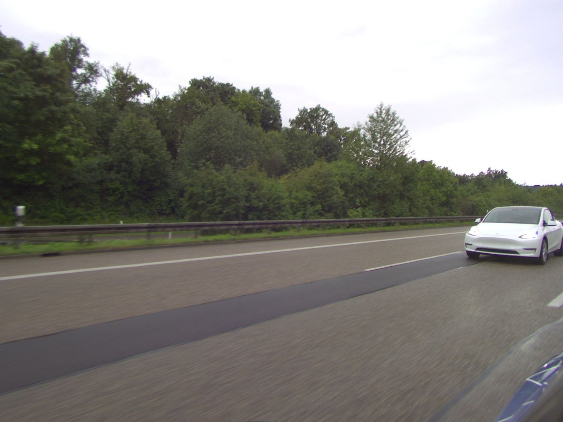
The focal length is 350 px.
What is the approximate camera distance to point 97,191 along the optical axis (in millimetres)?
31708

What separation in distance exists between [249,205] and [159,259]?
1194cm

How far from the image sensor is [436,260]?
33.8ft

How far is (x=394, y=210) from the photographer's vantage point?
98.9ft

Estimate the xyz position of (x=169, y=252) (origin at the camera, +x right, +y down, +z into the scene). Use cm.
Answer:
(-352, 126, 1076)

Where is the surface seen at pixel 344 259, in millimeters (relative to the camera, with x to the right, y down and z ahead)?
(1758, 1312, 9974)

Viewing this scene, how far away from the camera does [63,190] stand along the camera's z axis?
2668 cm

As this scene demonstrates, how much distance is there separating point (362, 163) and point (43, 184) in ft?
84.5

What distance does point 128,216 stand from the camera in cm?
3043

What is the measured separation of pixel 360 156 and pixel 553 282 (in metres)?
24.8

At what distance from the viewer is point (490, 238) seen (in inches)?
418

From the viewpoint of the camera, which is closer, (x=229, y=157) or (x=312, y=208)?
(x=312, y=208)

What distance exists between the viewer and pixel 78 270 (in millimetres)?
7551

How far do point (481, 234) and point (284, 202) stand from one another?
12.1m

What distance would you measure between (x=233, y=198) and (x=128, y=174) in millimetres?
16297

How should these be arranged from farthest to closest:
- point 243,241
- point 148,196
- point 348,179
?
point 148,196 > point 348,179 > point 243,241

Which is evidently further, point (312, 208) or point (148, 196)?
point (148, 196)

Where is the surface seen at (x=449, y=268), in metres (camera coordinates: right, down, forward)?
(4.17, 1.37, 9.05)

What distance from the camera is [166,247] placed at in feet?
39.8

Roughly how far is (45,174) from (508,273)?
27.5m

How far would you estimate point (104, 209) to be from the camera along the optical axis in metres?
29.3

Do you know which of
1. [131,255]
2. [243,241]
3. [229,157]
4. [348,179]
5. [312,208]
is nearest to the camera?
[131,255]

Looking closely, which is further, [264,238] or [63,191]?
[63,191]
